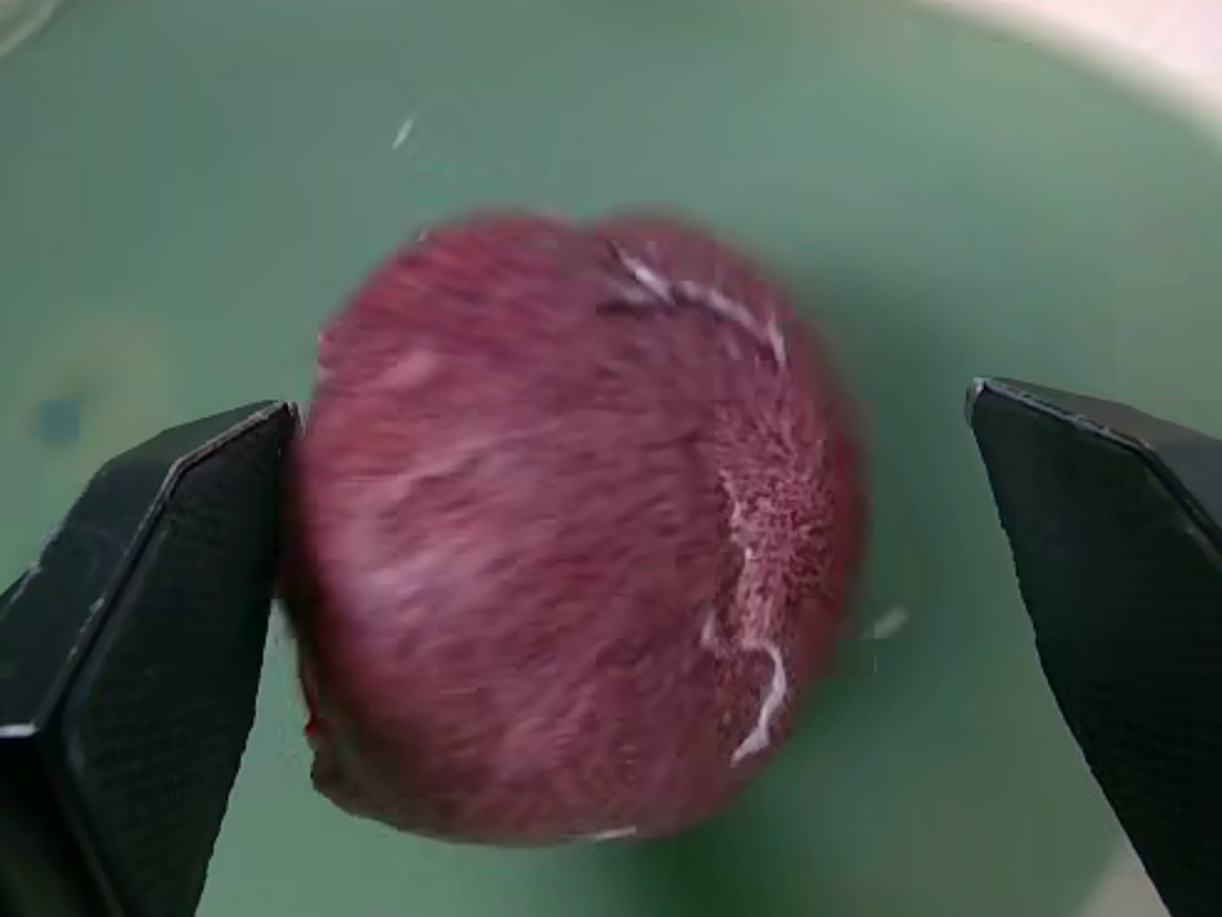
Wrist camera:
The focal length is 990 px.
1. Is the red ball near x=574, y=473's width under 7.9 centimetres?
Yes
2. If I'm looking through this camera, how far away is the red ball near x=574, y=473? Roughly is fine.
Approx. 8 centimetres
